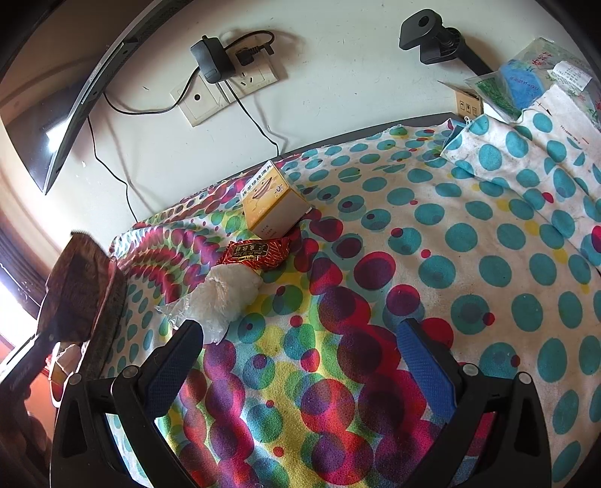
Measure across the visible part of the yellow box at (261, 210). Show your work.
Actual size ~ 5.1 cm
Opposite edges: (246, 226), (289, 184)
Size in pixels = sqrt((289 - 246)**2 + (226 - 184)**2) = 60 px
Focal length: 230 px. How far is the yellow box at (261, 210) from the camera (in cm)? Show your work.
Depth = focal length * actual size / size in pixels = 230 * 5.1 / 60 = 19.6 cm
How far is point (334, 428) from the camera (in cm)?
9.1
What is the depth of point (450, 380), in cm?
5.6
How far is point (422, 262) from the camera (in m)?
0.131
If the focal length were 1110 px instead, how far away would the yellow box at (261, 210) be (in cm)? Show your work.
Depth = focal length * actual size / size in pixels = 1110 * 5.1 / 60 = 94.3 cm
